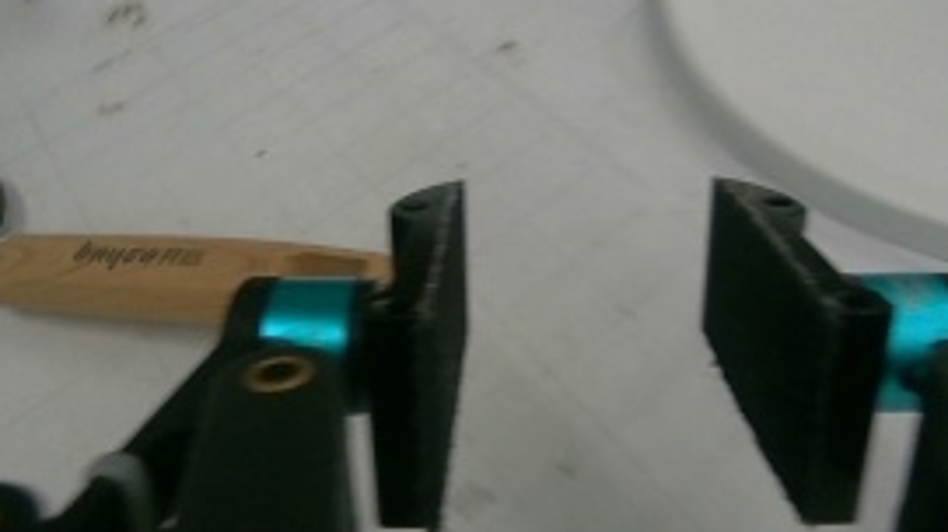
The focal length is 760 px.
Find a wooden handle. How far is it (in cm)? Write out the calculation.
Location: (127, 278)
Edges: (180, 320), (183, 239)
Apparent size = sqrt((183 - 180)**2 + (320 - 239)**2) = 81 px
True size ~ 1.9 cm
Distance = focal length * true size / apparent size = 760 * 1.9 / 81 = 17.8 cm
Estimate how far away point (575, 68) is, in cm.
24.0
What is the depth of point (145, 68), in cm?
27.0
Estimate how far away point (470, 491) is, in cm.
16.0
